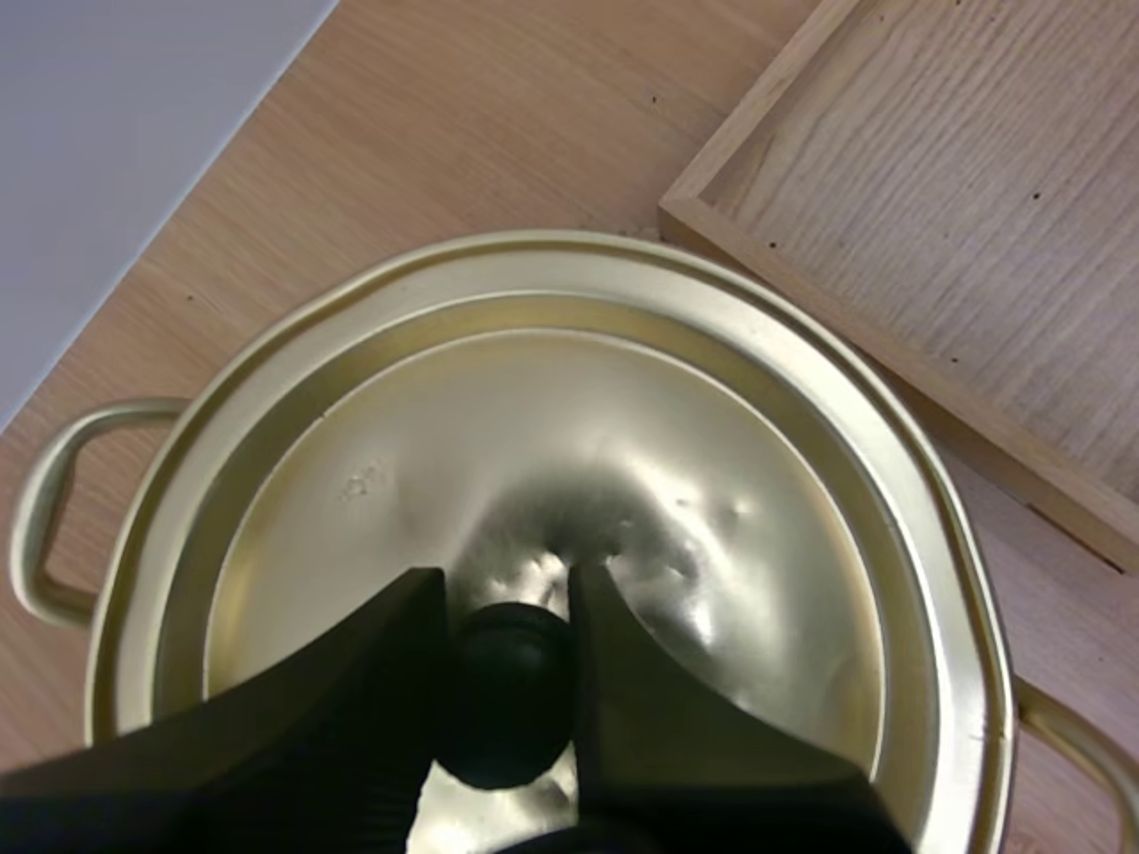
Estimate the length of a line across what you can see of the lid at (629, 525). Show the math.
Physical size ≈ 15.8 cm
Edges: (154, 461), (982, 573)
Apparent size = √((982 - 154)² + (573 - 461)²) = 836 px
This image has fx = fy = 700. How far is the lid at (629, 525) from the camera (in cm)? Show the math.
Depth = focal length × physical size / apparent size = 700 × 15.8 / 836 = 13.2 cm
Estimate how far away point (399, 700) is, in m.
0.10
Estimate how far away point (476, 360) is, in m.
0.14
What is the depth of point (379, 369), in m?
0.14
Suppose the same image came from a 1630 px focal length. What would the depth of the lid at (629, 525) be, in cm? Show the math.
Depth = focal length × physical size / apparent size = 1630 × 15.8 / 836 = 30.8 cm
